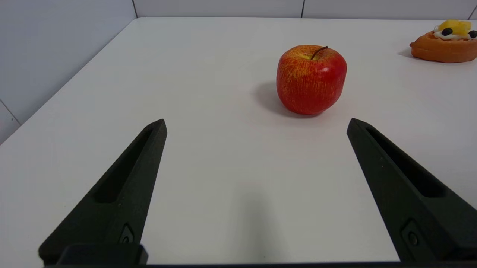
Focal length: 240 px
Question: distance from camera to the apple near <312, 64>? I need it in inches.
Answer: 9.8 in.

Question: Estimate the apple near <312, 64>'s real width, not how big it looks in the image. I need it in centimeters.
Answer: 7.3 cm.

